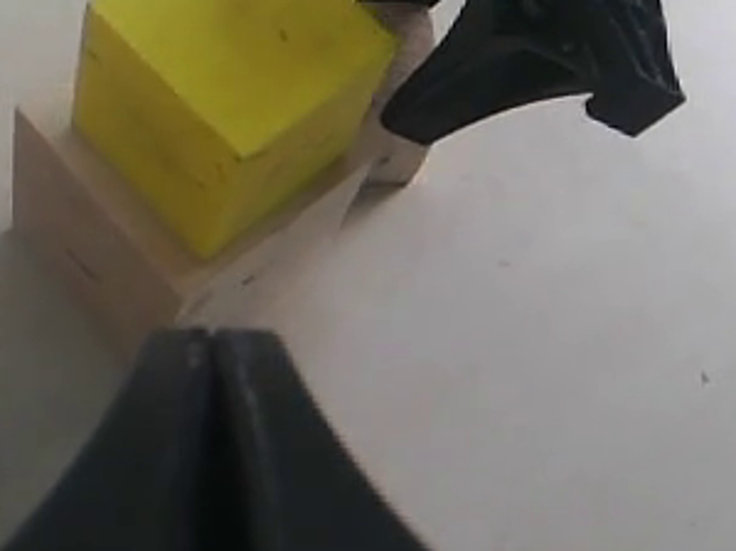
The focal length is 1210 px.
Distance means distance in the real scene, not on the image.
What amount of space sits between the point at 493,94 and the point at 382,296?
11.8cm

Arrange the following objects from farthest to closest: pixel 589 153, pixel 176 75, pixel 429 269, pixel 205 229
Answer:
pixel 589 153, pixel 429 269, pixel 205 229, pixel 176 75

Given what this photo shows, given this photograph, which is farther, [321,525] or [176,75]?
[176,75]

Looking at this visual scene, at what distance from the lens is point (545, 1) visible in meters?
0.328

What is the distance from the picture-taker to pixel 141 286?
357 mm

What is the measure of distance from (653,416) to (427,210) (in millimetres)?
105

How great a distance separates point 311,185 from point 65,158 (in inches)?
2.88

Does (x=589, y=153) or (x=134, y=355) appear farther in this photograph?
(x=589, y=153)

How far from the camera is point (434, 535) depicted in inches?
16.29

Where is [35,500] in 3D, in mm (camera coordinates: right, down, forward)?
(-104, 70, 384)

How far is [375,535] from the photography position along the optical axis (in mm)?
84

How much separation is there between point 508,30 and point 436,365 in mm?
148

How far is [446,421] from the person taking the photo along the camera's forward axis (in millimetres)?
431

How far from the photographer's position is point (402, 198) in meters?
0.465

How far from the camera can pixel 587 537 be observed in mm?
427

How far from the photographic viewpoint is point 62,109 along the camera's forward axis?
1.152 feet

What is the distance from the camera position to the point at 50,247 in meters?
0.396

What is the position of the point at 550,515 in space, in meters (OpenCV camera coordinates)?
(0.058, 0.077, 0.427)

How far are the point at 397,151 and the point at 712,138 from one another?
0.151 m

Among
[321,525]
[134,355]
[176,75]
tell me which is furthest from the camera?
[134,355]

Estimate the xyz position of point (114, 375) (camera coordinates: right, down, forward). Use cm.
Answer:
(-8.4, 3.4, 40.6)

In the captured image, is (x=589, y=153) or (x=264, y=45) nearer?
(x=264, y=45)

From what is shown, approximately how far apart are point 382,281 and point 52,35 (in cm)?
15.9
